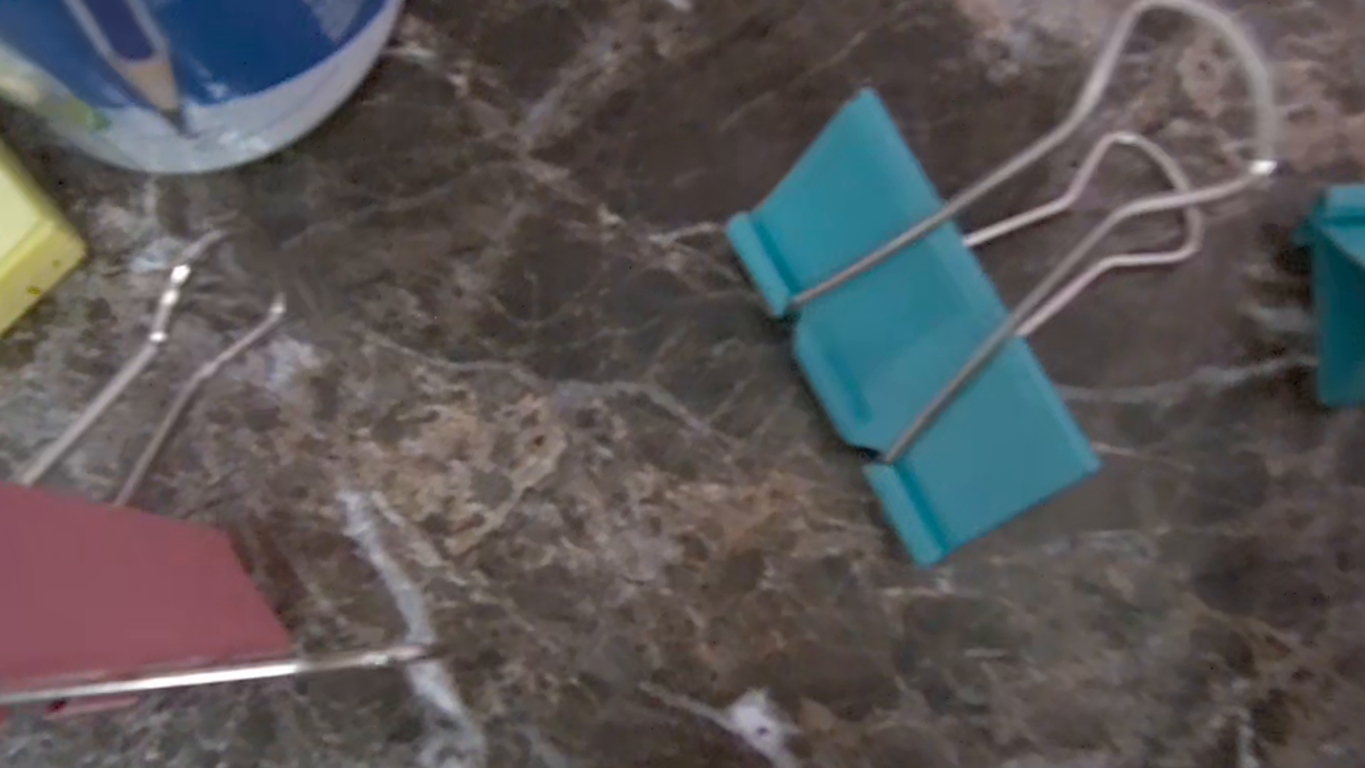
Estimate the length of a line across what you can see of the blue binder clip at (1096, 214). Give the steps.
True size ≈ 7.8 cm
Edges: (807, 379), (1277, 112)
Size in the image = √((1277 − 807)² + (379 − 112)²) = 541 px
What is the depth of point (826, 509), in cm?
12.3
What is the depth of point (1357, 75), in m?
0.13
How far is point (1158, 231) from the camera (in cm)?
12.6
